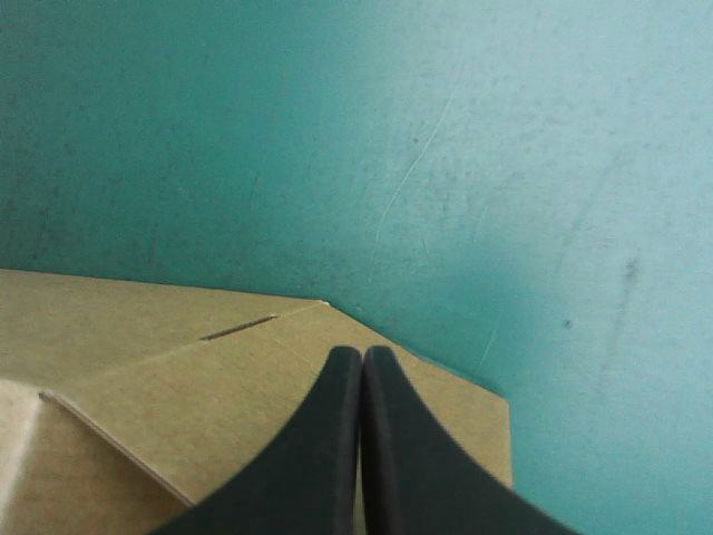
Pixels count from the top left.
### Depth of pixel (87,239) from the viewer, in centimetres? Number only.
31.9

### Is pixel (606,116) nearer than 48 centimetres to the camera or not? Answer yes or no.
yes

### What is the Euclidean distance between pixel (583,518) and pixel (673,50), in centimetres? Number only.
22.0

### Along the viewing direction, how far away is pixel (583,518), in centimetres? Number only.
26.1

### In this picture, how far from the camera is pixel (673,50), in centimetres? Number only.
25.1

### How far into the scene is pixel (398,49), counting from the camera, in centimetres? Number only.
27.8

